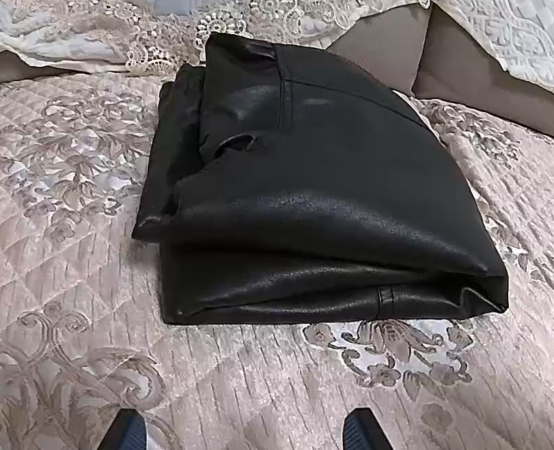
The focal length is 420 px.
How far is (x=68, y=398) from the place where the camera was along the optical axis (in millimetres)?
165

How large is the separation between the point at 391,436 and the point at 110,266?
7.10 inches

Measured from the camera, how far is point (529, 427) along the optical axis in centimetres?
18.6

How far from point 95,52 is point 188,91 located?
0.907 feet

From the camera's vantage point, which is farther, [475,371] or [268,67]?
[268,67]

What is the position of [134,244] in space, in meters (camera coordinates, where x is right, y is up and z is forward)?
(-0.088, -0.010, 0.250)

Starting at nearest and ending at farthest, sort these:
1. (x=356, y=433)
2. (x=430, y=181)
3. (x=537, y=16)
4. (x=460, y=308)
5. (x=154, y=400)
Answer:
(x=356, y=433)
(x=154, y=400)
(x=460, y=308)
(x=430, y=181)
(x=537, y=16)

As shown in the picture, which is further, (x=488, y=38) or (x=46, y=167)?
(x=488, y=38)

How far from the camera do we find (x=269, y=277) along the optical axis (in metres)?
0.210

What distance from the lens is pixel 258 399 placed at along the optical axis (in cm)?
18.2

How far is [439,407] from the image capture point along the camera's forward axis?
0.623ft

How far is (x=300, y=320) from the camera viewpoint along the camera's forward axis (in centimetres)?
21.8

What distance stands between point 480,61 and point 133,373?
625mm

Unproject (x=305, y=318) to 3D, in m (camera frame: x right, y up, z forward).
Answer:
(0.015, -0.049, 0.218)

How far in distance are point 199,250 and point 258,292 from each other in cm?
3.9

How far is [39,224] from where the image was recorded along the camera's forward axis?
0.256 meters

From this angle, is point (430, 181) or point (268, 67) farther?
point (268, 67)

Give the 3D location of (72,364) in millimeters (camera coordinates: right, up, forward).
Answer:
(-100, -65, 180)

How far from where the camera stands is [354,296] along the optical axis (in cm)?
22.1

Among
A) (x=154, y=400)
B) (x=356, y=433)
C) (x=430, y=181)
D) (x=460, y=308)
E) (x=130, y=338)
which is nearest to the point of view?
(x=356, y=433)

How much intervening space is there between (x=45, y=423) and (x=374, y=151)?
24.2 centimetres

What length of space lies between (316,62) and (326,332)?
0.222m

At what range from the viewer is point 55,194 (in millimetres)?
285
